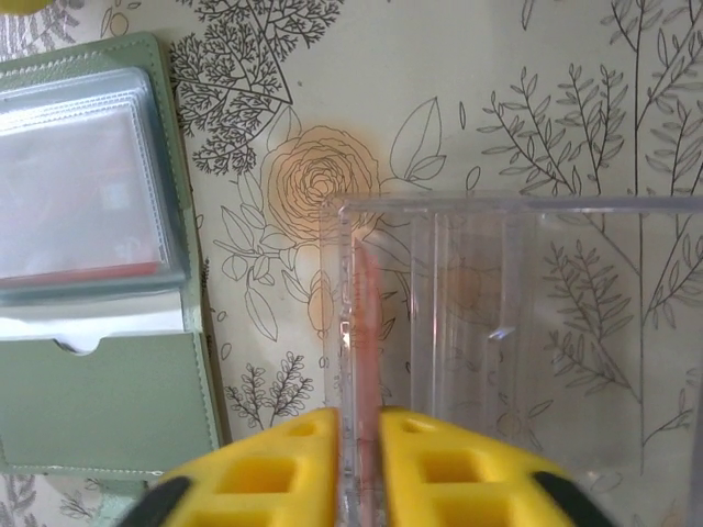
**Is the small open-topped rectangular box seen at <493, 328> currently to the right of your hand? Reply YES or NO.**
YES

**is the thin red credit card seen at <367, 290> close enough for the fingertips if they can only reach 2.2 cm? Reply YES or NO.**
NO

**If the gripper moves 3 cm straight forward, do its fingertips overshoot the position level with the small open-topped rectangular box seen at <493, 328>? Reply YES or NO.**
NO

